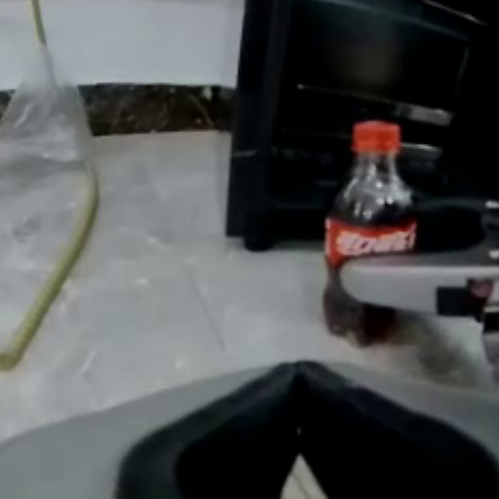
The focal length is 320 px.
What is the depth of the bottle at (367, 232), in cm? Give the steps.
Real size ~ 5.7 cm
Edge pixels: (325, 232), (414, 234)
Apparent size = sqrt((414 - 325)**2 + (234 - 232)**2) = 89 px
Depth = focal length * real size / apparent size = 320 * 5.7 / 89 = 20.5 cm
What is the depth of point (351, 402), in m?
0.077
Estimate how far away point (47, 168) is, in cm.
40.4
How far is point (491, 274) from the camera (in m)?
0.142
